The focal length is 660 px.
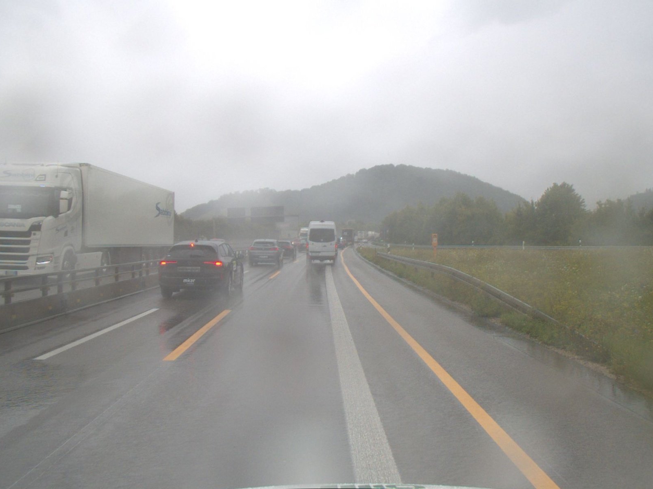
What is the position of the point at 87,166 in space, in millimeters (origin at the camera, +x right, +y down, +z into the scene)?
(-8742, -2706, 24215)

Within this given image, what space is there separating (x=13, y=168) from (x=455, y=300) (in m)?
15.3

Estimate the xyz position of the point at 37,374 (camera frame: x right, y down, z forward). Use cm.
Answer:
(-490, 210, 1128)

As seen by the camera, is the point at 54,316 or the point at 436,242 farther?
the point at 436,242

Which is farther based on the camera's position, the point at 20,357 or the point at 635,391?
the point at 20,357

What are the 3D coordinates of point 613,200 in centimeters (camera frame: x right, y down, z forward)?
(2763, -406, 6303)

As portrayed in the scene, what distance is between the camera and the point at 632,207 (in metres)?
62.8

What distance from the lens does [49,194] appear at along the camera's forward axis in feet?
73.2

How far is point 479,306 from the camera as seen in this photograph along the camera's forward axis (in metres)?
14.1

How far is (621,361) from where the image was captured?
7.56 m

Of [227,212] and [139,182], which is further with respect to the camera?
[139,182]

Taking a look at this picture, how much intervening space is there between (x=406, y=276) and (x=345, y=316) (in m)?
16.0

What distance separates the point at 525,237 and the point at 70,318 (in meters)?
68.6

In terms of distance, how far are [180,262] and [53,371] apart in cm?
440

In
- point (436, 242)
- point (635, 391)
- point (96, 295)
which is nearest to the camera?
point (635, 391)

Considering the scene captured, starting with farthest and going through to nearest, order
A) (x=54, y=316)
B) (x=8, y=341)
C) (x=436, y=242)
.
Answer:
(x=436, y=242), (x=54, y=316), (x=8, y=341)

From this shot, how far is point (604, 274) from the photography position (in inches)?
954

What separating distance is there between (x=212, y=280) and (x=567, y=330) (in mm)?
9016

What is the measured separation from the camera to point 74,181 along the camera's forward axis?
75.9 ft

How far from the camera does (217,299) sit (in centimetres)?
1594

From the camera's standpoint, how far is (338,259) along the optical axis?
40.2 metres

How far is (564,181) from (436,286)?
59087mm

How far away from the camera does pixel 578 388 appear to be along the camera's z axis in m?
6.92
